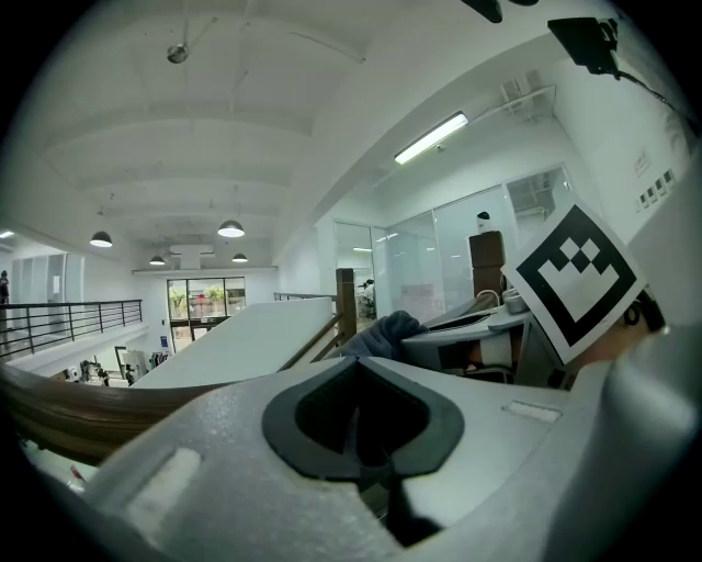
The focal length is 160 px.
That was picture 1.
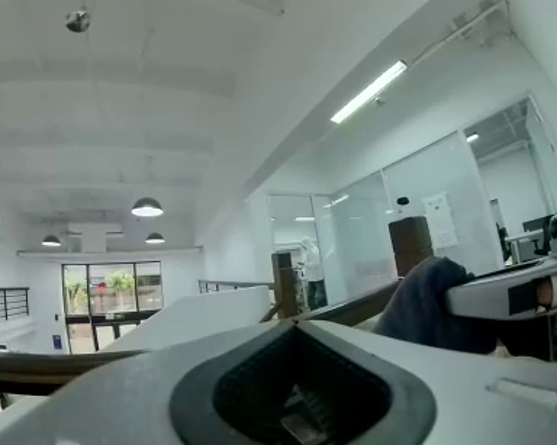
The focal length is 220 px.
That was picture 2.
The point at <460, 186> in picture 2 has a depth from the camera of 206 cm.
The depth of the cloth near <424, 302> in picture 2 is 15 cm.
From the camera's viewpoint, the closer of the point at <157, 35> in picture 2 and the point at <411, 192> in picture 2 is the point at <157, 35> in picture 2.
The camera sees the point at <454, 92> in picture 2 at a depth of 191 cm.
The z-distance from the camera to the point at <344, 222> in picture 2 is 378 cm.
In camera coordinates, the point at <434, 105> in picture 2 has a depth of 217 cm.
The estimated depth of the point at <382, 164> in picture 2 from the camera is 299 cm.
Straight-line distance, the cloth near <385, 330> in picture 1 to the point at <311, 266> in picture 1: 294 cm.
